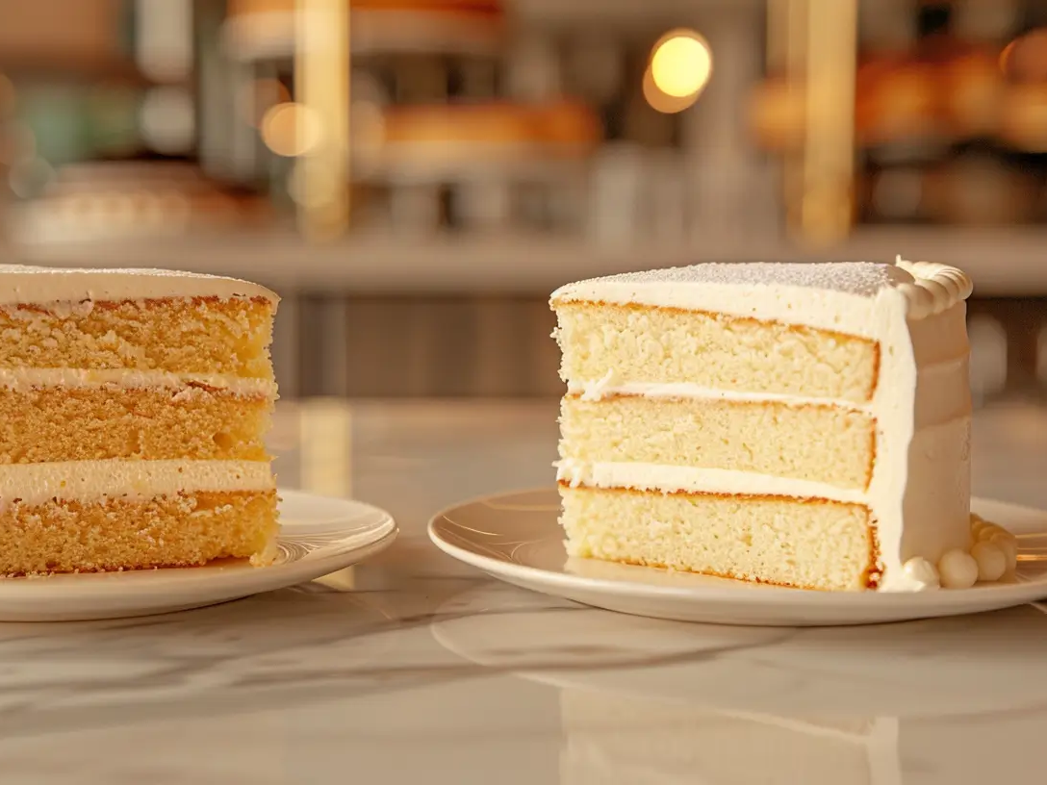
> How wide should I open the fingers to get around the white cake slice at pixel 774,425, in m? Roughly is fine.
0.11
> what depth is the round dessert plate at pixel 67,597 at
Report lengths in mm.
531
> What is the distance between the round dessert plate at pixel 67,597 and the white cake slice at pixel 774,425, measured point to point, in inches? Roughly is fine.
8
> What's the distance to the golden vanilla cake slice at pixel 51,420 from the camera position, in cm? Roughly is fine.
61
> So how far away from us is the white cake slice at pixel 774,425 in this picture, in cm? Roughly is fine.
61
